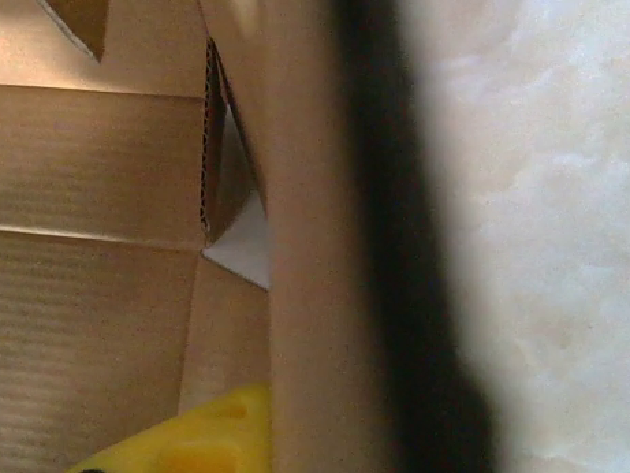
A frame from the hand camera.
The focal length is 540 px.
the point at (x=619, y=178)/the point at (x=63, y=304) farther from lens: point at (x=63, y=304)
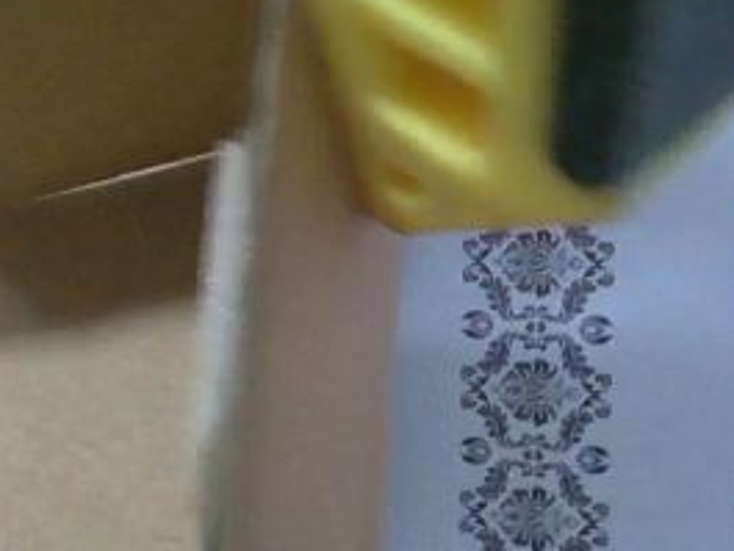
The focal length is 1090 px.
the point at (x=330, y=45)/the point at (x=580, y=289) farther from lens: point at (x=580, y=289)
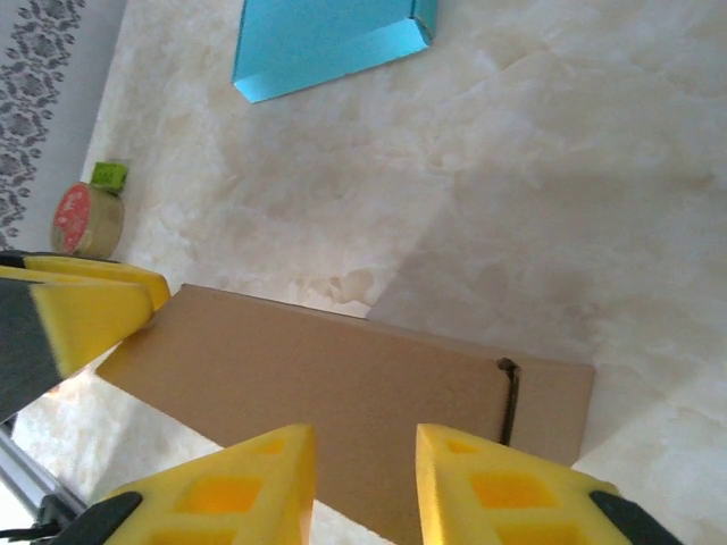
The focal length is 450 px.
the point at (x=404, y=256)/the point at (x=690, y=217) farther from lens: point at (x=404, y=256)
